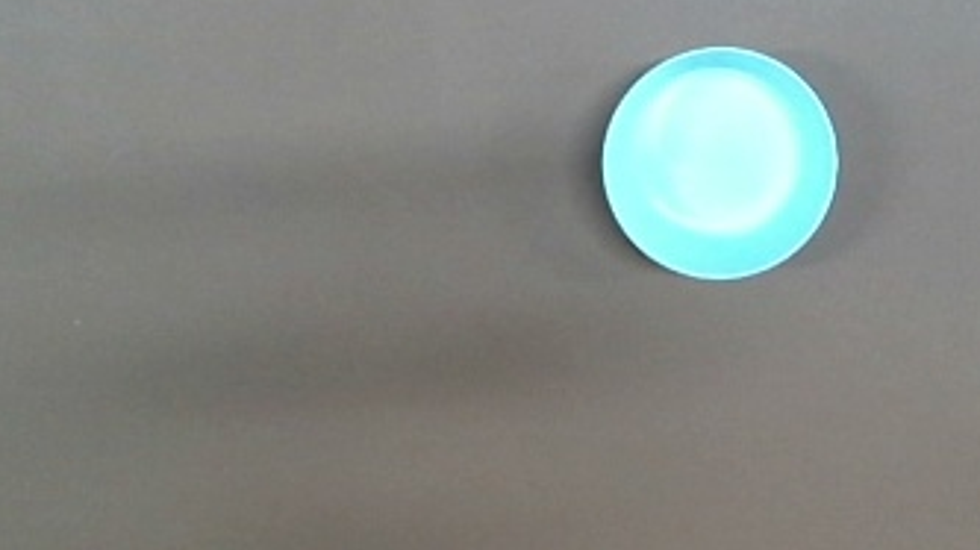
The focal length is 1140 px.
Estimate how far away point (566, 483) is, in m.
0.667
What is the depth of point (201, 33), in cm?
61.4
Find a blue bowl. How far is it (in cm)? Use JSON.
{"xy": [722, 142], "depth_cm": 61.2}
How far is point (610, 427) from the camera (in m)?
0.660
